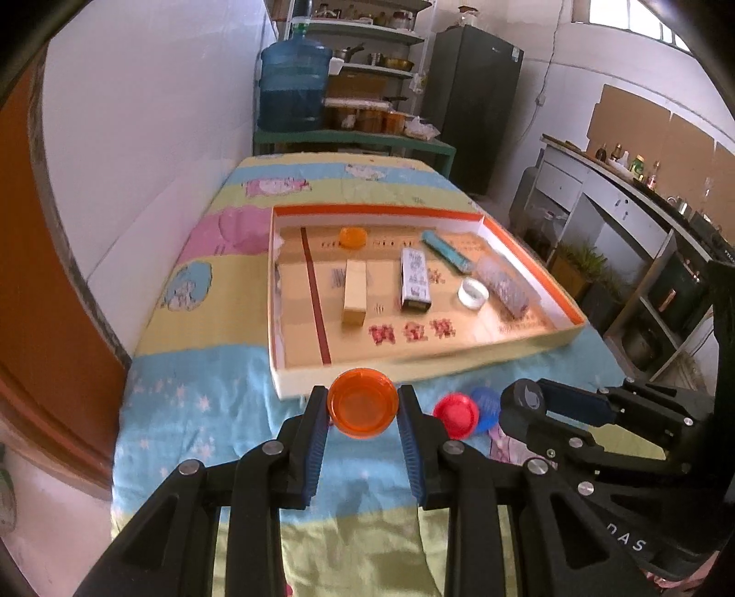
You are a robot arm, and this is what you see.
The depth of point [178, 239] is 10.9 inches.
Point [321, 481] lies at roughly 5.6 inches from the camera.
In terms of distance to the camera, between point [257, 480] and point [422, 149] the larger belongs to point [422, 149].
